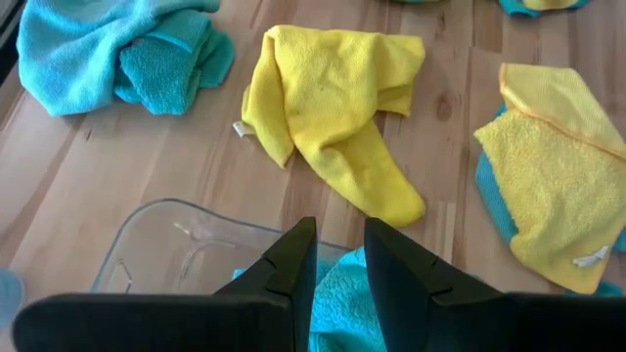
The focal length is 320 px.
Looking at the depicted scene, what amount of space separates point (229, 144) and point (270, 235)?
10.5cm

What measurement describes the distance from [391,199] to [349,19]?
23.8 centimetres

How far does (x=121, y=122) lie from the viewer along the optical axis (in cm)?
33.0

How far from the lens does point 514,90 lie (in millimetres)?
321

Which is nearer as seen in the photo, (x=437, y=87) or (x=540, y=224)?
(x=540, y=224)

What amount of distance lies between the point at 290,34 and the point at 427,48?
183mm

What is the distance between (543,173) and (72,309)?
1.171 feet

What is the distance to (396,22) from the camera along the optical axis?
0.401 m

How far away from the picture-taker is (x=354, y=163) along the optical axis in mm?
319

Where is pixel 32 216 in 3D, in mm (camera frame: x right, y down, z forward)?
(-266, 36, 295)

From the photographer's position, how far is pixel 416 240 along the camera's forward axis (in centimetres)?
31.8

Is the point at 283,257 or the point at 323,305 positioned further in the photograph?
the point at 323,305

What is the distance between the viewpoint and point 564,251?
0.973 ft

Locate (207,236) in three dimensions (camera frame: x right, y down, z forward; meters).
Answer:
(-0.103, 0.055, 0.303)

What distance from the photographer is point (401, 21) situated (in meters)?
0.402

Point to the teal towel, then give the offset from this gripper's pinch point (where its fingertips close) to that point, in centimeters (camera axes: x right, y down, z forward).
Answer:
(336, 292), offset (0.6, 6.6, 12.6)

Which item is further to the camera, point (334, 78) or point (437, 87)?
point (437, 87)

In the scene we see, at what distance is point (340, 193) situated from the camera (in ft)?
1.044
